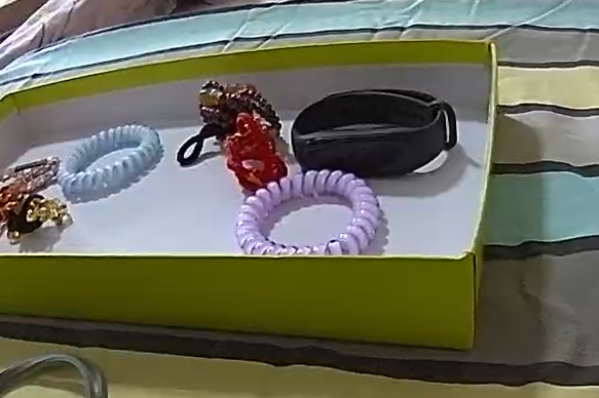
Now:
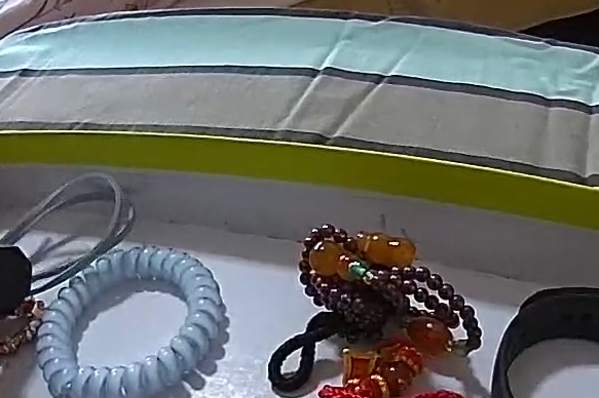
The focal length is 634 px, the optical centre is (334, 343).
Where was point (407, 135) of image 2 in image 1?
hidden
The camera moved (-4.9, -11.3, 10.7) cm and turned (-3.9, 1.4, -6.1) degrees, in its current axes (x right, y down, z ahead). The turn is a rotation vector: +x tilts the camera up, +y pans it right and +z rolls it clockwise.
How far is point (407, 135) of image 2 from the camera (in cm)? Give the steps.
Match in image 1: hidden, so can't triangulate
Estimated depth: about 22.3 cm
